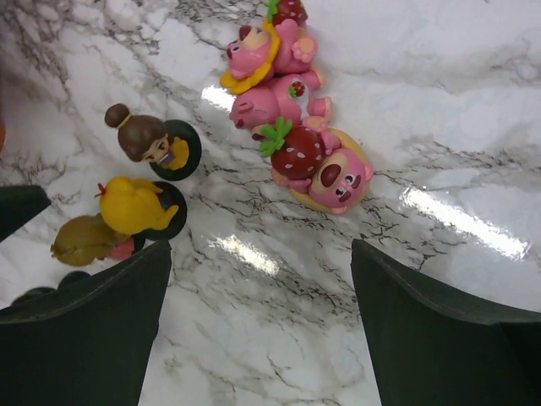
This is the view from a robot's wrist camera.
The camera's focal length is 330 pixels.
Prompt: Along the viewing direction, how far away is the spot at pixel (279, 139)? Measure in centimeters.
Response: Roughly 18.2 cm.

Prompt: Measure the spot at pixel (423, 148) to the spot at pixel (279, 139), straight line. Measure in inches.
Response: Roughly 3.9 in.

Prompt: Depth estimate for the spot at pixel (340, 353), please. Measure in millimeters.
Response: Roughly 232 mm.

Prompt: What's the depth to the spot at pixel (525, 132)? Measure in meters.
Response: Roughly 0.197 m.

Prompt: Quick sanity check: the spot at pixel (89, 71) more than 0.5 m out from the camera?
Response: No.

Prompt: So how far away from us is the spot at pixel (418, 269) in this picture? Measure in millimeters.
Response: Roughly 216 mm.

